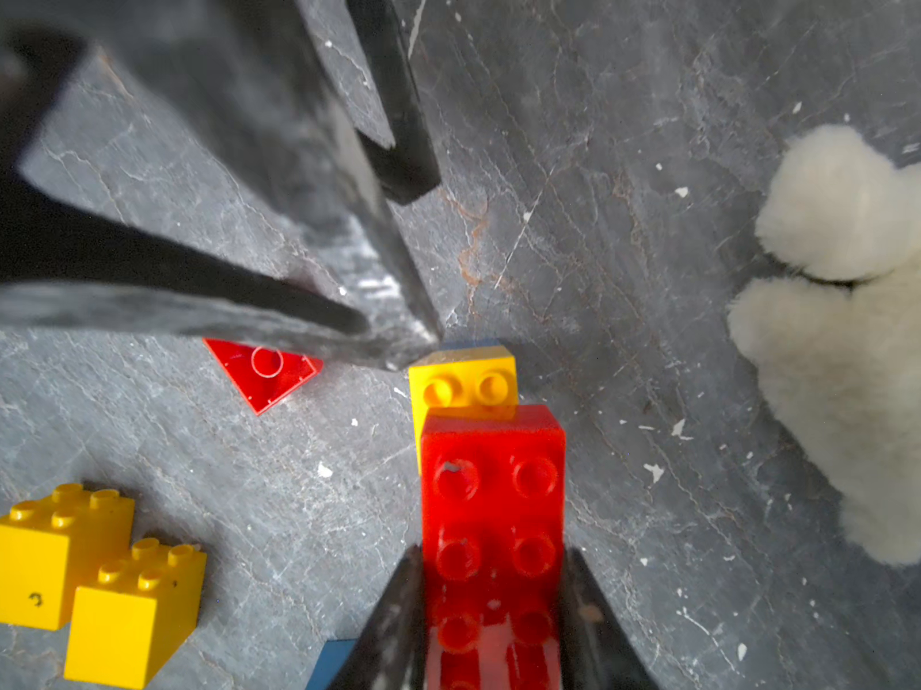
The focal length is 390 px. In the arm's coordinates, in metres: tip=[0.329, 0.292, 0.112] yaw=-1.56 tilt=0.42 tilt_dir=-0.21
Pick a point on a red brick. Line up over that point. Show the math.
Red brick: at (492, 478)
Where the gripper would land: (501, 566)
Gap right in the picture ≈ -0.004 m
Gap up in the picture ≈ 0.026 m
Picture right, in the arm's axes = (cos(yaw), sin(yaw)) = (cos(-1.56), sin(-1.56)) = (0.011, -1.000)
Picture up, in the arm's axes = (-sin(yaw), cos(yaw)) = (1.000, 0.011)
Move = gap right × picture right + gap up × picture up = -0.004 × (0.011, -1.000) + 0.026 × (1.000, 0.011) = (0.026, 0.004) m
Target = tip + move = (0.329, 0.292) + (0.026, 0.004) = (0.355, 0.296) m
Distance to move = √(0.026² + 0.004²) = 0.026 m
Lined up before the move (within 0.02 m)? 0.026 ≥ 0.02, so no
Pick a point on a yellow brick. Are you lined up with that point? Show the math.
Yellow brick: at (464, 383)
Where the gripper would land: (501, 566)
Gap right in the picture ≈ -0.010 m
Gap up in the picture ≈ 0.040 m
Picture right, in the arm's axes = (cos(yaw), sin(yaw)) = (cos(-1.56), sin(-1.56)) = (0.011, -1.000)
Picture up, in the arm's axes = (-sin(yaw), cos(yaw)) = (1.000, 0.011)
Move = gap right × picture right + gap up × picture up = -0.010 × (0.011, -1.000) + 0.040 × (1.000, 0.011) = (0.040, 0.010) m
Target = tip + move = (0.329, 0.292) + (0.040, 0.010) = (0.369, 0.302) m
Distance to move = √(0.040² + 0.010²) = 0.041 m
Lined up (within 0.02 m)? 0.041 ≥ 0.02, so no
